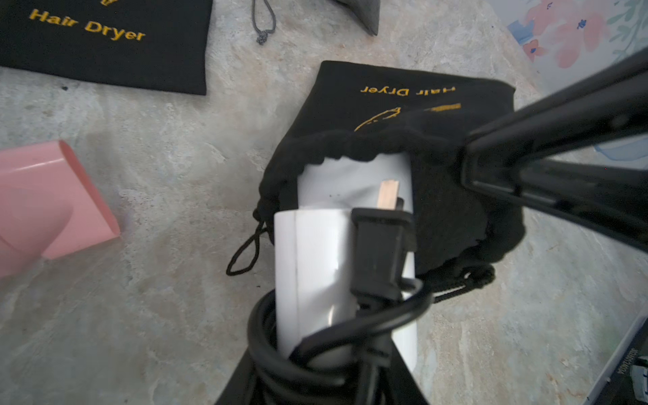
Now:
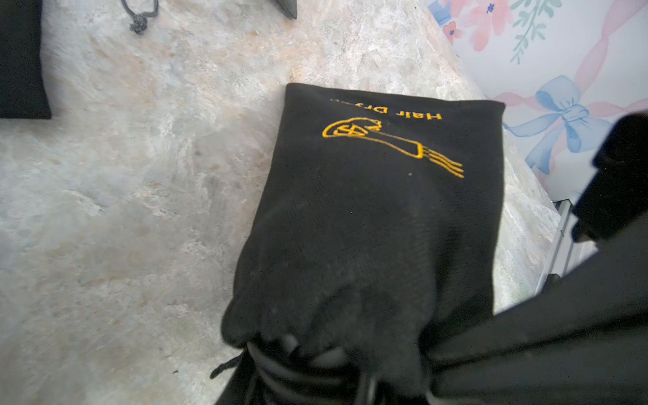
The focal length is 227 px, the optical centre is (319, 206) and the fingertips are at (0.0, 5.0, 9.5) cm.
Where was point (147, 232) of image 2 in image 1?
[251, 181]
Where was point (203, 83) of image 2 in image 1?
[300, 81]
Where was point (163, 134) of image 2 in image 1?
[269, 115]
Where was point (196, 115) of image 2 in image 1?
[292, 104]
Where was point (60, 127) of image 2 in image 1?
[208, 102]
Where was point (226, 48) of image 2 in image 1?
[319, 57]
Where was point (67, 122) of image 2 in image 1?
[212, 99]
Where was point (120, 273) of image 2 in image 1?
[231, 205]
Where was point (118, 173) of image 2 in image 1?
[238, 137]
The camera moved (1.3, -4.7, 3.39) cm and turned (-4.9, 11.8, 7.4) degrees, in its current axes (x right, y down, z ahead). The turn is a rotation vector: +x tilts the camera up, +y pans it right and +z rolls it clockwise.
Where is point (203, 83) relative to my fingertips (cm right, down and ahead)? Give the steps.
In image 1: (300, 81)
Lens distortion: small, but non-square pixels can throw off triangulation
Depth ≈ 21.4 cm
Right of the camera ≈ -10.9 cm
Down from the camera ≈ -10.9 cm
Offset = (right, down, depth) - fingertips = (-10.9, -10.9, 21.4) - (0.0, 5.0, 9.5) = (-10.9, -15.9, 11.9) cm
Would closing now pinch that exact spot? no
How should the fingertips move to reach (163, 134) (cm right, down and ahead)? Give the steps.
In image 1: (269, 115)
Lens distortion: small, but non-square pixels can throw off triangulation
Depth ≈ 18.8 cm
Right of the camera ≈ -13.0 cm
Down from the camera ≈ -5.6 cm
Offset = (right, down, depth) - fingertips = (-13.0, -5.6, 18.8) - (0.0, 5.0, 9.5) = (-13.0, -10.6, 9.3) cm
Would closing now pinch that exact spot? no
